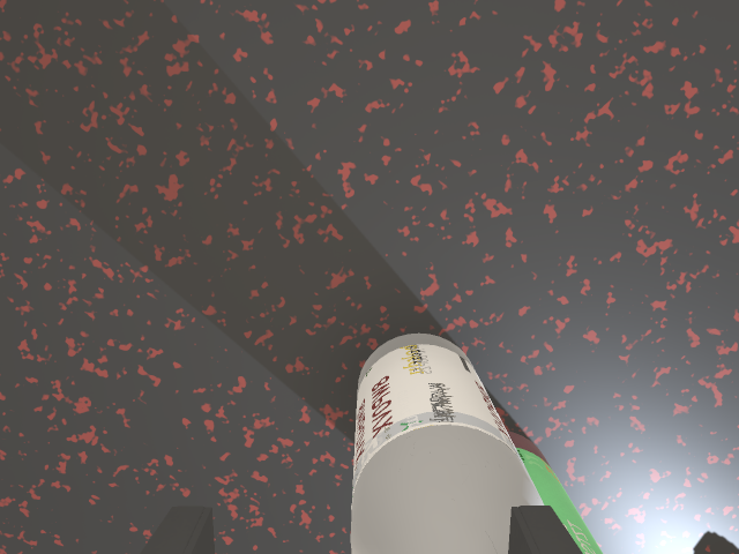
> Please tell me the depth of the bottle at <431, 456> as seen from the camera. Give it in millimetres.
138
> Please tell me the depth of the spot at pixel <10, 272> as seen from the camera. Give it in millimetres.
228
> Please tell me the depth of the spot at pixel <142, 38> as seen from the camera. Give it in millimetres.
207
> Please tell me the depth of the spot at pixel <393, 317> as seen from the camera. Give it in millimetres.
233
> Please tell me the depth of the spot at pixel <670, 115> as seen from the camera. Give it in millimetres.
214
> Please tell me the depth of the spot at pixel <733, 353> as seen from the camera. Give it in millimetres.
237
